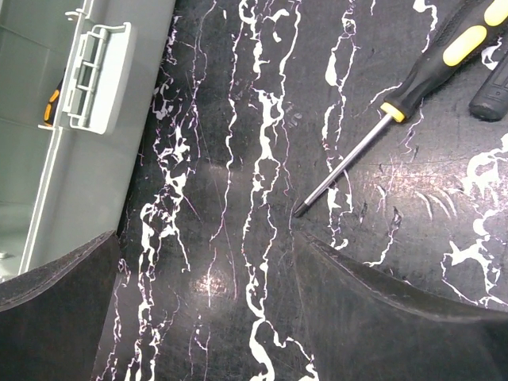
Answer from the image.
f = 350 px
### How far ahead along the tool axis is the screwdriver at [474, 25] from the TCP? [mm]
Roughly 118 millimetres ahead of the tips.

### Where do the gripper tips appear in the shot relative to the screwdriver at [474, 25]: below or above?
In the shot, the gripper tips are below the screwdriver at [474, 25].

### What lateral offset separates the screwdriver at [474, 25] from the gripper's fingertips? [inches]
6 inches right, approximately.

